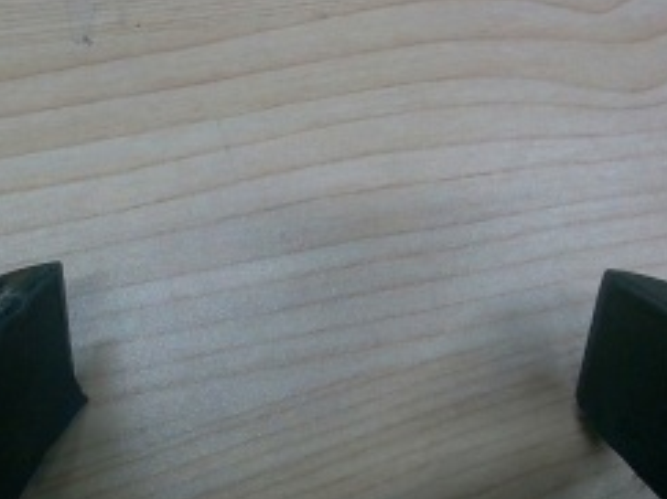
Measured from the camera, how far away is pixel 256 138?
124 millimetres

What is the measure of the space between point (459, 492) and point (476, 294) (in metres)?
0.035

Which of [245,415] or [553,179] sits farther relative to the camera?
[553,179]

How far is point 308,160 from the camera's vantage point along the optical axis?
0.401 ft

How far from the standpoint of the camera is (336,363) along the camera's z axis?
10.3 cm

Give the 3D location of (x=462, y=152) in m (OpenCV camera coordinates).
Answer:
(0.026, -0.020, 0.127)

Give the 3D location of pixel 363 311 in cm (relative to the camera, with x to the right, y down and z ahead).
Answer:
(0.5, 1.1, 10.8)

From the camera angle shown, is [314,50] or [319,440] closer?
[319,440]

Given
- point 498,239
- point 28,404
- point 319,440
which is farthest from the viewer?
point 498,239

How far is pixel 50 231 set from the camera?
0.109 m

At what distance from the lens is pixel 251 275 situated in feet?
0.357

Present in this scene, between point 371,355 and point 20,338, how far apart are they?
5.7cm

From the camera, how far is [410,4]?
0.480ft

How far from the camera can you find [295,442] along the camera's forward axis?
0.314 feet

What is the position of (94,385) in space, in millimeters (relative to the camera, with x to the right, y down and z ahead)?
(-41, 23, 97)

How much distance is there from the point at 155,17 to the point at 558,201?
0.320 feet

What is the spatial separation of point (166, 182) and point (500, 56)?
0.080m

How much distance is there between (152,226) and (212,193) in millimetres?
14

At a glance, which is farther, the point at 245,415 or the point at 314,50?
the point at 314,50

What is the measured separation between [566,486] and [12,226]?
0.354ft

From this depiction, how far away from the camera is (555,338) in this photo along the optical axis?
0.358 ft

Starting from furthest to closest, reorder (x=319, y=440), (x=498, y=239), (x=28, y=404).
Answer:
(x=498, y=239) → (x=319, y=440) → (x=28, y=404)

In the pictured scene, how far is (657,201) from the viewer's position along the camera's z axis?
0.411 ft
